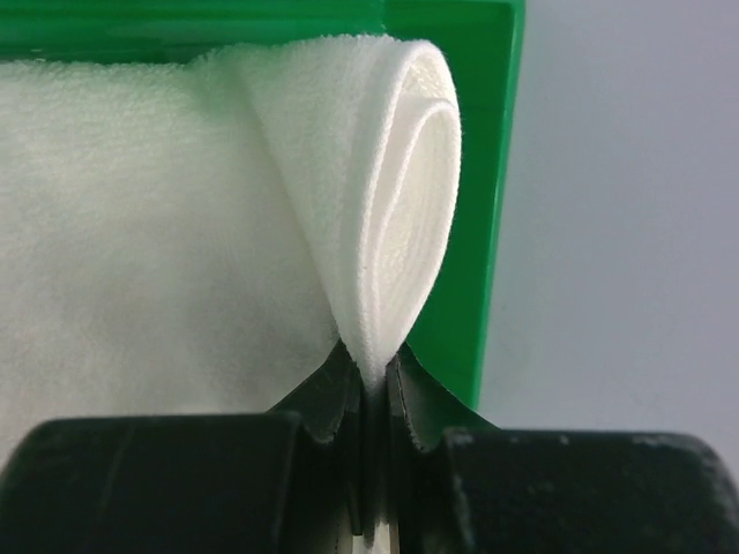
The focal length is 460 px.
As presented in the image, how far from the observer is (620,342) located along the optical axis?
22.4 cm

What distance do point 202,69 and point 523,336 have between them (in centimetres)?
20.1

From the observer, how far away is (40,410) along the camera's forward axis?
0.12 m

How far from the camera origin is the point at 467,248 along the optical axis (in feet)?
0.75

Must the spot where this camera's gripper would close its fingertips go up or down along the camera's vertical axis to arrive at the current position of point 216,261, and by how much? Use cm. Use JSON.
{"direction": "up", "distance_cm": 2.5}

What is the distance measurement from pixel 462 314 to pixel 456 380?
0.150 feet

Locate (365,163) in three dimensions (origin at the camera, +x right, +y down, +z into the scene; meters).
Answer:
(-0.003, -0.030, 0.113)

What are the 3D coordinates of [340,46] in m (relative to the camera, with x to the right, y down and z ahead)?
(-0.010, -0.061, 0.116)

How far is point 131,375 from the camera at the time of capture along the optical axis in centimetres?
13.8

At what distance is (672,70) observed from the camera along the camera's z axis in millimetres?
170

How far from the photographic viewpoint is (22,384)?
0.11 metres

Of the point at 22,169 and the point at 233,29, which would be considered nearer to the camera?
the point at 22,169

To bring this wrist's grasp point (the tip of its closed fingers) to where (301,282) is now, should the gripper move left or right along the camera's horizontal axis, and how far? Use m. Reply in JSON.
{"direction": "left", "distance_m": 0.024}

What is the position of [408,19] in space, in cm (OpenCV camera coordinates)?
(1.3, -11.5, 19.5)

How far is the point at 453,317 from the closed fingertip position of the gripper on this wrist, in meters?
0.11

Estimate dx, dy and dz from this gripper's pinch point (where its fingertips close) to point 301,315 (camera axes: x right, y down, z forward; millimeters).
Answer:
(-25, -7, 6)

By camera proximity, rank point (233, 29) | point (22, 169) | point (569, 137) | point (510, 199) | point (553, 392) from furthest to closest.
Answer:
1. point (553, 392)
2. point (510, 199)
3. point (569, 137)
4. point (233, 29)
5. point (22, 169)

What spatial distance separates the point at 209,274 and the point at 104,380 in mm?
43

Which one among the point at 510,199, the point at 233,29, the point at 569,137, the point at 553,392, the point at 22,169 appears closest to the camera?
the point at 22,169

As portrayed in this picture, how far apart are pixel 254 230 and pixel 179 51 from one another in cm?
5.5

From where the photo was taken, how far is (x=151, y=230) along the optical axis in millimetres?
132

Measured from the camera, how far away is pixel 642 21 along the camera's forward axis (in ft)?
0.55

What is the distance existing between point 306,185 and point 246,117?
3.1 cm

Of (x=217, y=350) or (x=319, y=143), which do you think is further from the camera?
(x=217, y=350)

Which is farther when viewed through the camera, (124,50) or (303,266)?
(303,266)

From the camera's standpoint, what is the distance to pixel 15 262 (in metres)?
0.11

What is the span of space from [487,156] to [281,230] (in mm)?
108
